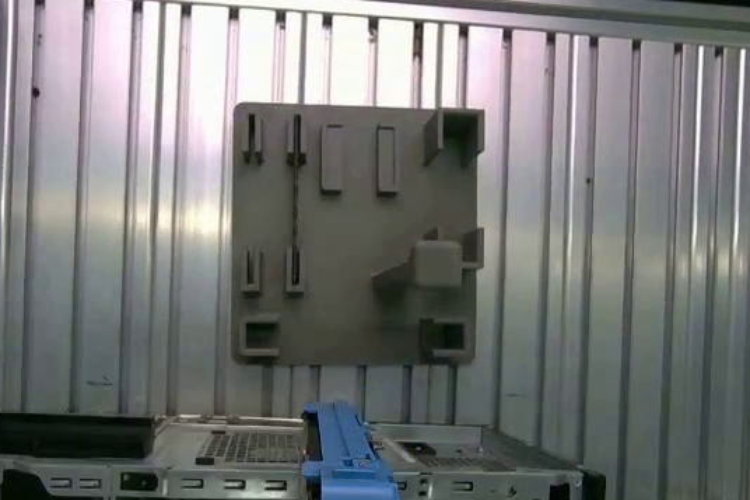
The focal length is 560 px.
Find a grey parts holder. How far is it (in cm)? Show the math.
Pixel: (357, 238)
Edge pixels: (356, 363), (358, 108)
Size in pixels = √((358 − 356)² + (363 − 108)²) = 255 px
Real size ≈ 21.4 cm
Depth = focal length × real size / size in pixels = 560 × 21.4 / 255 = 47.0 cm
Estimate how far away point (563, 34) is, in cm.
48.9
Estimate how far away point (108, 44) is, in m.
0.460
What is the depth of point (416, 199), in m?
0.470
